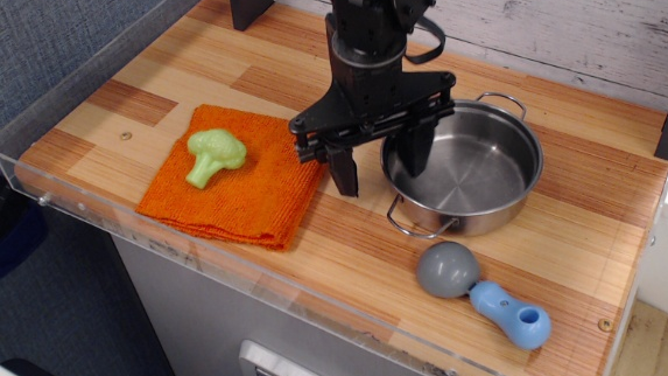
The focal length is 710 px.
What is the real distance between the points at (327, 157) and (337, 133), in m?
0.017
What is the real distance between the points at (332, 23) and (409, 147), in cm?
9.8
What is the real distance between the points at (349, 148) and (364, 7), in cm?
9.3
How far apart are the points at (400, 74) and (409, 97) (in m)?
0.026
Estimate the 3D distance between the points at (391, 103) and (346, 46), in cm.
4.6
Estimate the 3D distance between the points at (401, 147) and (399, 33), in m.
0.108
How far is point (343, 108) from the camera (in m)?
0.408
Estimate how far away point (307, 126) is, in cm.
39.9
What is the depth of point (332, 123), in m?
0.400
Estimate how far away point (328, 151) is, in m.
0.408
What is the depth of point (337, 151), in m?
0.407
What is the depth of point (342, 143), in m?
0.409
